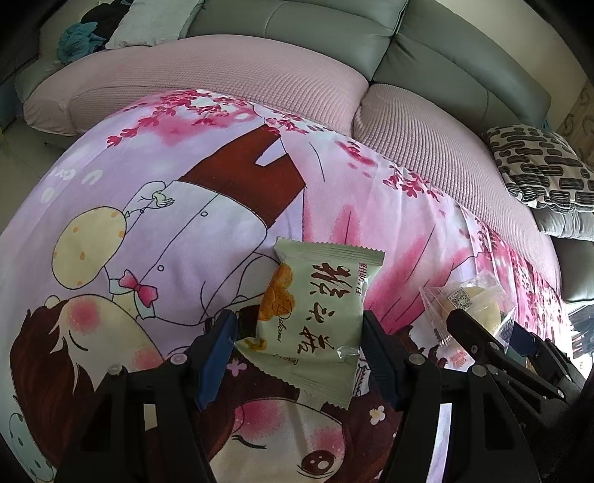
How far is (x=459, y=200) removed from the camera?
271 mm

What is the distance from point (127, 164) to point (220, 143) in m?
0.084

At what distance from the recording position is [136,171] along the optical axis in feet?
0.467

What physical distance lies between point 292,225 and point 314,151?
9.4 cm

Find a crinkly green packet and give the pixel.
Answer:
(315, 320)

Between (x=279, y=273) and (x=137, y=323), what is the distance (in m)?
0.083

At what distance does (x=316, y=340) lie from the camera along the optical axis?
0.099 meters

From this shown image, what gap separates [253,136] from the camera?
7.75 inches

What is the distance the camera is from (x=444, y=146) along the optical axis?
331 millimetres

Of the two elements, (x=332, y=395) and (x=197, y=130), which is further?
(x=197, y=130)

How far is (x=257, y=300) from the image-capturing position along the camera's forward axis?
0.122 meters

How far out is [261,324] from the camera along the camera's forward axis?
103 mm

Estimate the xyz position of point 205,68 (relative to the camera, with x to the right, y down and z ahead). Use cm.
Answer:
(-16.9, -33.0, 31.8)

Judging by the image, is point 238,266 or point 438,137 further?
point 438,137

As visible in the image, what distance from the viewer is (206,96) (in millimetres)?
230

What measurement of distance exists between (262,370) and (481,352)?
124 mm

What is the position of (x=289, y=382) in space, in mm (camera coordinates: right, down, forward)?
(-4, 68, 97)

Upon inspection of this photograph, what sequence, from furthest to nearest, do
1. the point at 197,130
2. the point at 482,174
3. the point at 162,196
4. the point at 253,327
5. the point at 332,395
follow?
the point at 482,174 > the point at 197,130 > the point at 162,196 > the point at 253,327 > the point at 332,395
